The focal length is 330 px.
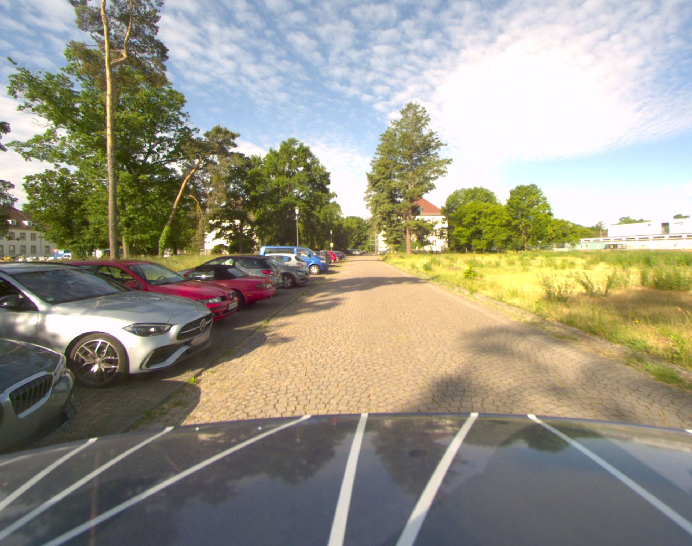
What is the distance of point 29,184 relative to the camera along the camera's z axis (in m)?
58.9

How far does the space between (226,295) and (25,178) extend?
73.7 metres

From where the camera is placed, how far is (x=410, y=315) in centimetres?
805

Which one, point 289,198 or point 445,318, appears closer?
point 445,318

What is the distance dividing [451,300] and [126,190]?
47.6 m

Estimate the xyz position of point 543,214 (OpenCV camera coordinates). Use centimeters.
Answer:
(2993, -877, 4665)

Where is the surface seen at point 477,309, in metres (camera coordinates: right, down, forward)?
(3.74, 1.02, 9.05)

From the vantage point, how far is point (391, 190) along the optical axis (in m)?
60.7

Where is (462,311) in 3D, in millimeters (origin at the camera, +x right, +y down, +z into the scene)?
(3144, 1016, 8588)

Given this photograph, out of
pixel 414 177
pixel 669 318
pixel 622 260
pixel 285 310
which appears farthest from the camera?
pixel 414 177

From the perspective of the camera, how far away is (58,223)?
5953cm

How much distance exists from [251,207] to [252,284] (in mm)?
60265

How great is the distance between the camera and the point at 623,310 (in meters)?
7.73

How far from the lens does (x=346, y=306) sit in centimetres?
969

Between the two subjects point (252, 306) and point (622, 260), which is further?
point (622, 260)

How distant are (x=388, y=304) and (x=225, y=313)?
15.5 ft

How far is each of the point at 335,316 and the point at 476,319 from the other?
11.2 feet

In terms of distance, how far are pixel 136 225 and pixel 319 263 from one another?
33.4m

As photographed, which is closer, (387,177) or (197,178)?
(197,178)

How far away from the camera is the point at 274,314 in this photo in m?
9.15

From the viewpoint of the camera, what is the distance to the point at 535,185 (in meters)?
49.2

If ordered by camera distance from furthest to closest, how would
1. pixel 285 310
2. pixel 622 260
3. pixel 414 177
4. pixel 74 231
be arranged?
pixel 74 231 > pixel 414 177 > pixel 622 260 > pixel 285 310

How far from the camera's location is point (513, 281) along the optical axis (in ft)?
46.4
